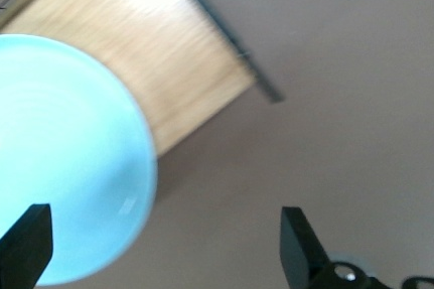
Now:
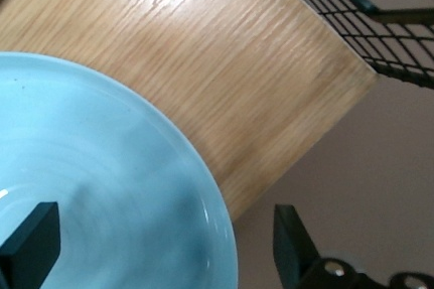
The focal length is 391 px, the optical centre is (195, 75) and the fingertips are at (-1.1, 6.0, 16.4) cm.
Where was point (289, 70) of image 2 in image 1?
[200, 68]
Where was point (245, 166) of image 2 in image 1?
[171, 122]
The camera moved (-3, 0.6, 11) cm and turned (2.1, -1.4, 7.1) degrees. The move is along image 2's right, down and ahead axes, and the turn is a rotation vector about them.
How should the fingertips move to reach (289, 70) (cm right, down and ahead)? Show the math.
Same point in image 1: (200, 68)
Lens distortion: small
With the camera's turn undone = (200, 68) rotated by (-2.1, 1.4, -7.1) degrees = (210, 81)
Disparity in x = 210 - 289 = -79 px
Pixels from centre = 210 - 195 = 15 px
Depth = (focal length · move right - pixels from centre · move ahead) / disparity = (391 · (-3) - 15 · 11) / (-79) = (-1173 - 165) / (-79) = -1338 / (-79) = 16.9 cm
Right of the camera = (x - centre x) · depth / focal length = (289 - 195) · 16.9 / 391 = 4.1 cm
Down from the camera = (y - centre y) · depth / focal length = (70 - 75) · 16.9 / 391 = -0.2 cm
Offset = (right, down, depth) - fingertips = (4.1, -0.2, 16.9) - (-1.1, 6.0, 16.4) = (5.2, -6.2, 0.5) cm
Is that point where the fingertips would close? no
